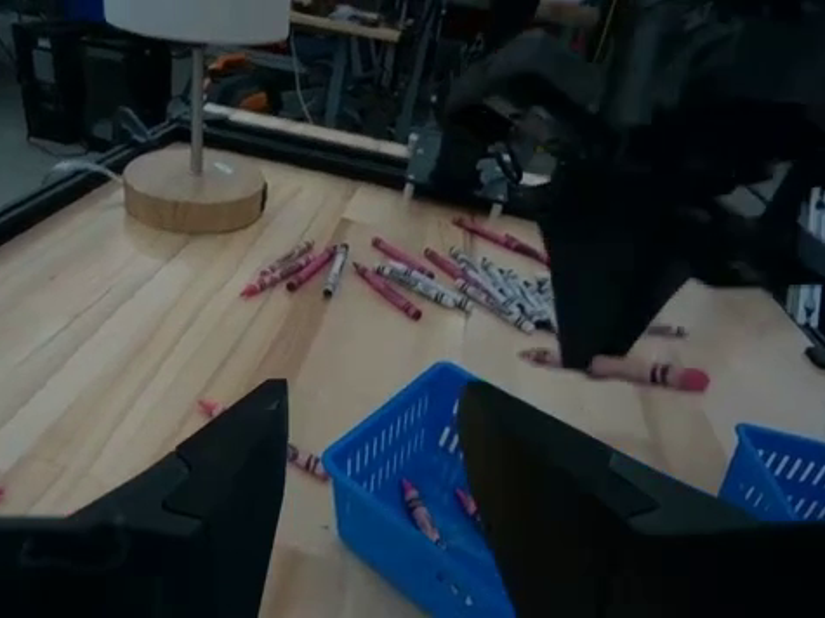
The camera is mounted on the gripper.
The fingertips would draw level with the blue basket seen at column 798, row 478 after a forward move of 17.4 centimetres.
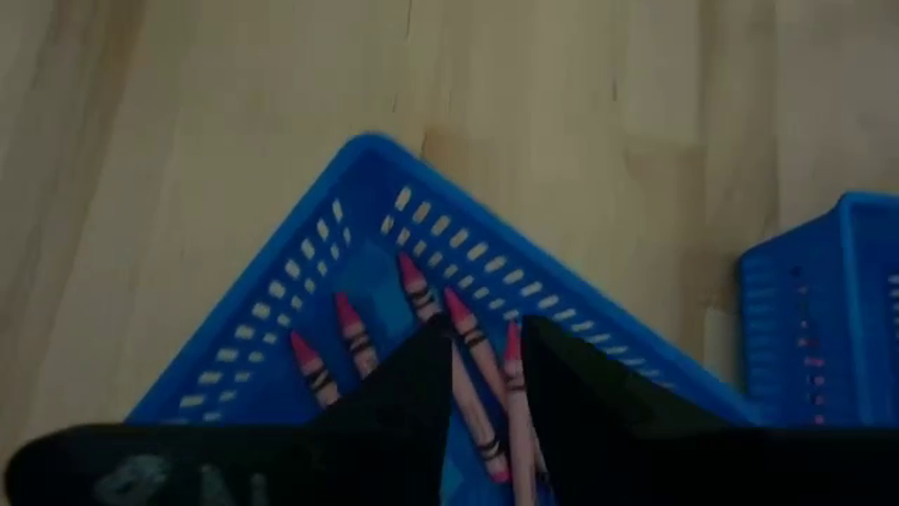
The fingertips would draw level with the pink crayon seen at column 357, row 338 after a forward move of 4.4 centimetres.
